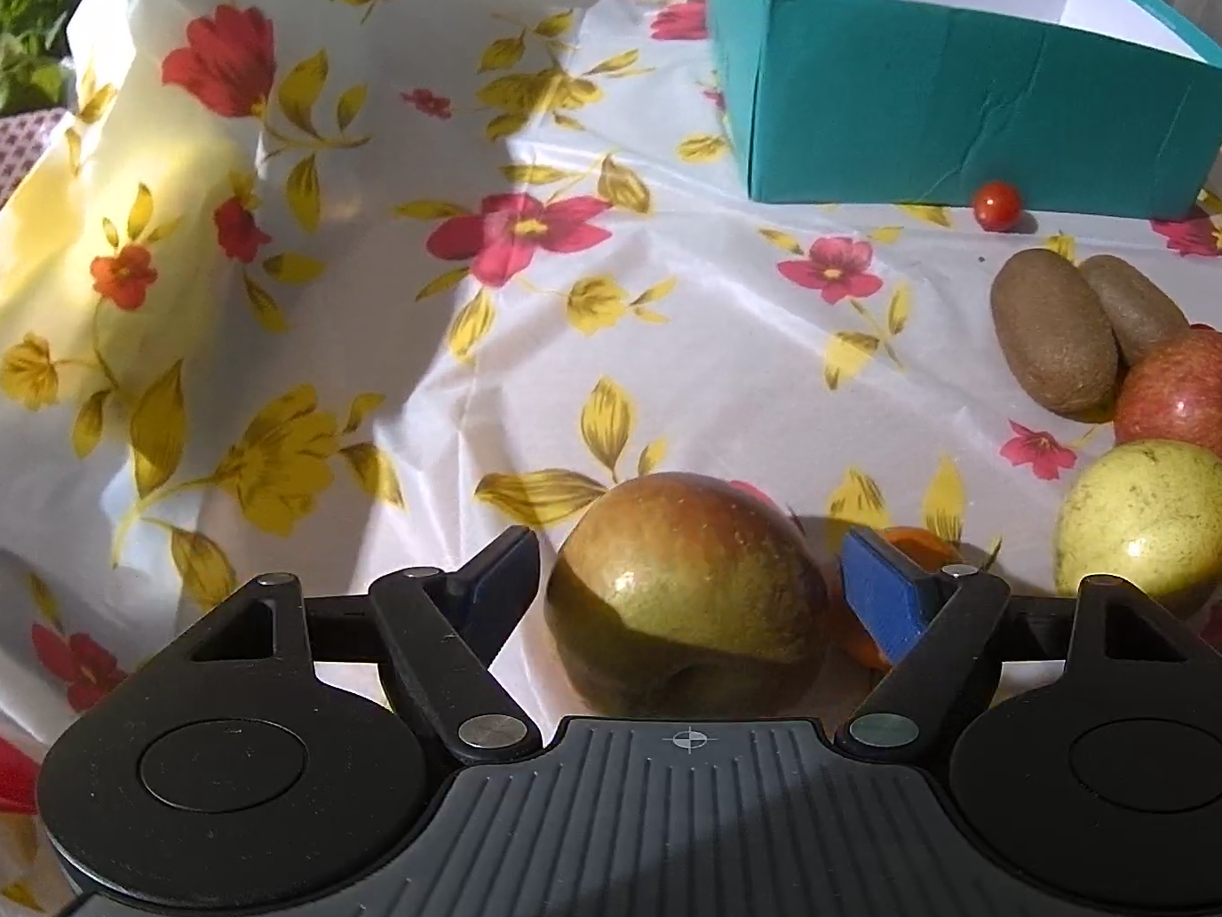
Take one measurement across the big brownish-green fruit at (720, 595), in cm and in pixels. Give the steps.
Real span ≈ 5.9 cm
Edge pixels: (545, 595), (826, 595)
Apparent span = 826 - 545 = 281 px
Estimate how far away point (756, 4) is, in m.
0.24
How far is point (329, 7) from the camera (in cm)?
29.1
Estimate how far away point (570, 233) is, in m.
0.29
